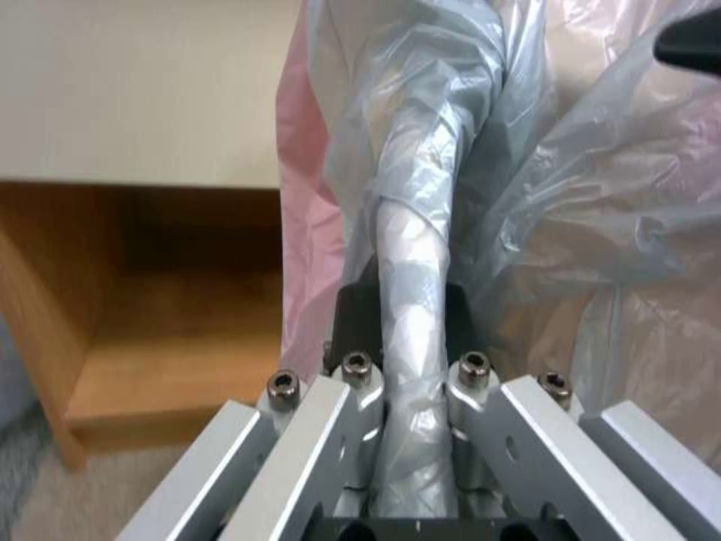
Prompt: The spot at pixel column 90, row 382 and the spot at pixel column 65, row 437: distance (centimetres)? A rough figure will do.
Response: 5

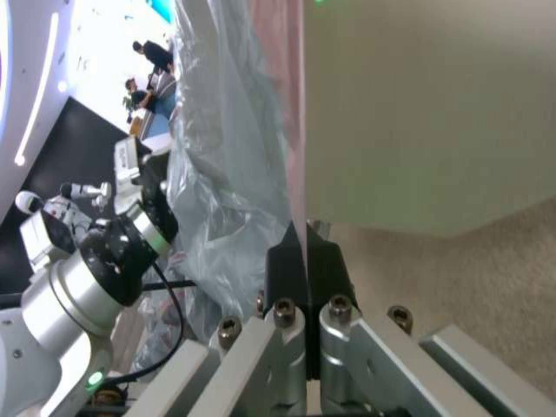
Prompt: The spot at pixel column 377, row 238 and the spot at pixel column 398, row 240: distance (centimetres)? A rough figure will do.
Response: 5

